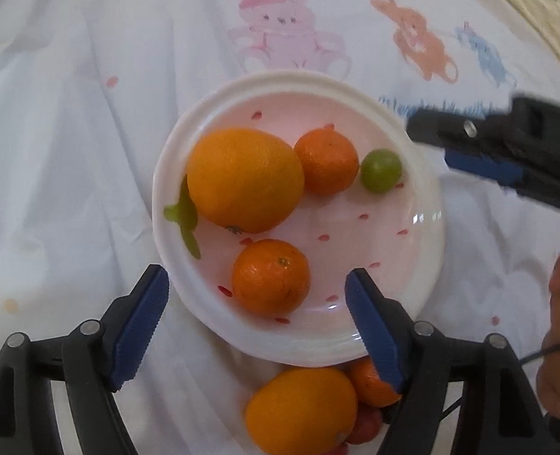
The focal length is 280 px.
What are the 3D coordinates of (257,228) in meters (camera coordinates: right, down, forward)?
(-0.012, 0.001, 0.148)

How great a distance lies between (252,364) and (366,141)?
0.178m

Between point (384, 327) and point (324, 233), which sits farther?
point (324, 233)

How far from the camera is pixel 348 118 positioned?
206mm

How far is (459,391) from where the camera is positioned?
17.4cm

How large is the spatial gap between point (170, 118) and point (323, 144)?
0.104 metres

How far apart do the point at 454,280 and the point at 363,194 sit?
0.354 feet

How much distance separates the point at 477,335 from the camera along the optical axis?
0.629 ft

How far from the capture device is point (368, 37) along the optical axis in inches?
9.24

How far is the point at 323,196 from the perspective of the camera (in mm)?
197

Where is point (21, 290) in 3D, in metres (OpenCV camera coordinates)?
(-0.146, 0.042, 0.109)

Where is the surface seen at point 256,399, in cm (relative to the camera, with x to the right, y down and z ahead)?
(-1.0, 9.4, 13.4)

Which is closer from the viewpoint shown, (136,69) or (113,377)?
(113,377)

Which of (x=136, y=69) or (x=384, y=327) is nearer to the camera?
(x=384, y=327)

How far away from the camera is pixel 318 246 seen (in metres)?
0.189

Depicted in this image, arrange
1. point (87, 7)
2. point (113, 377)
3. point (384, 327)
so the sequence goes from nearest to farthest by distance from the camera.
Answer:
1. point (113, 377)
2. point (384, 327)
3. point (87, 7)

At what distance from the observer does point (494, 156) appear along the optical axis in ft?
0.312

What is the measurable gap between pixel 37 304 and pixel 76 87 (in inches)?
5.95

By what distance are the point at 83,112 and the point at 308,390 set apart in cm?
21.8

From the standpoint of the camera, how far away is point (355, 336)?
0.158 meters

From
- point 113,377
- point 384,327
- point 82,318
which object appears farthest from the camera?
point 82,318

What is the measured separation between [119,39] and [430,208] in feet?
0.924

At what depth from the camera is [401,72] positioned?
23.4 centimetres
